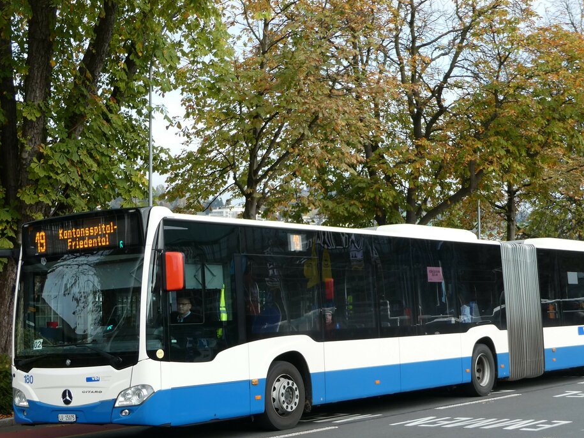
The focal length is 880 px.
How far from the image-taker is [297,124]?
67.4 ft

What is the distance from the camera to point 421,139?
26.8 m

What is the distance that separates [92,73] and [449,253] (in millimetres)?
7607

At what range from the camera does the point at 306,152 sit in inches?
819

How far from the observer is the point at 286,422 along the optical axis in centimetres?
1257

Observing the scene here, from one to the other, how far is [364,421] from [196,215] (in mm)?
4288

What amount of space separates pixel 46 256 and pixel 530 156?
1968 cm

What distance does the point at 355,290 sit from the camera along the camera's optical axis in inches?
559

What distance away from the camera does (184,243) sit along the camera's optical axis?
1140 cm

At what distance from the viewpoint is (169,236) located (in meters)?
11.2

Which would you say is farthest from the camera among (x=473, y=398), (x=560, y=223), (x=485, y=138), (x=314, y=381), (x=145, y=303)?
(x=560, y=223)

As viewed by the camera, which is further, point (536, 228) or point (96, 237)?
point (536, 228)

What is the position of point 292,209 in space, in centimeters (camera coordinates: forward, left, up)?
(2633, 0, 30)

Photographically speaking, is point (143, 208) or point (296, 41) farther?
point (296, 41)

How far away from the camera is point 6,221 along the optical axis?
16123 mm

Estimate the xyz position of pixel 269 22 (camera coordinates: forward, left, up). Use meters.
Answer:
(22.59, 0.57, 5.03)

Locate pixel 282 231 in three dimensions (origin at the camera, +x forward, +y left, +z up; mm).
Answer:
(13082, 141, -183)

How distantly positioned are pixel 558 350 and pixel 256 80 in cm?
932

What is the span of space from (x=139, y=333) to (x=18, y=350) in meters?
2.08

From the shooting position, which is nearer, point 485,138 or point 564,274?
point 564,274

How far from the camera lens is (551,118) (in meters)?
26.5

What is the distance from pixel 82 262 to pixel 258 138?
35.1 ft

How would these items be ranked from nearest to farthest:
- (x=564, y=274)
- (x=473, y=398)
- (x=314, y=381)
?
1. (x=314, y=381)
2. (x=473, y=398)
3. (x=564, y=274)
